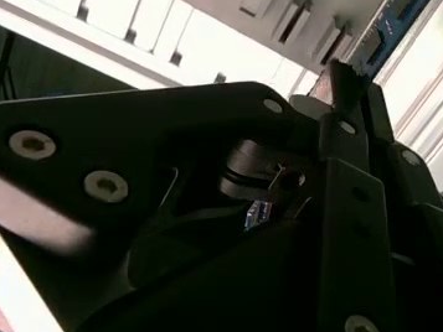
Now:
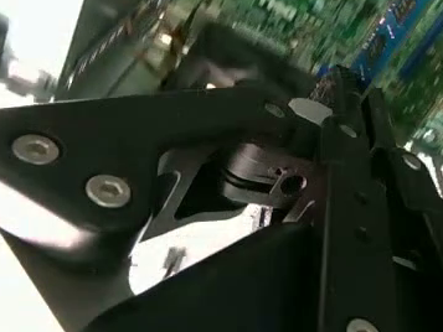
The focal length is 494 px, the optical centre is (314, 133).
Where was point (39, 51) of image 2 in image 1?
out of view
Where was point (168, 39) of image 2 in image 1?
out of view
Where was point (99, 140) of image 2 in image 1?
on the gripper
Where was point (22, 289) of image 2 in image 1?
on the gripper
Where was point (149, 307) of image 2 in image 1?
on the gripper
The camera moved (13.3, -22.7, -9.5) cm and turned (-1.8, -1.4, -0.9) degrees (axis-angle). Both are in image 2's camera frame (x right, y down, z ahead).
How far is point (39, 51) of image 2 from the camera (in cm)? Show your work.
Match in image 1: out of view, so can't triangulate
Estimated depth ≈ 19.1 cm
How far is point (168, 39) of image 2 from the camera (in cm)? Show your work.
Match in image 1: out of view, so can't triangulate
Estimated depth ≈ 29.9 cm
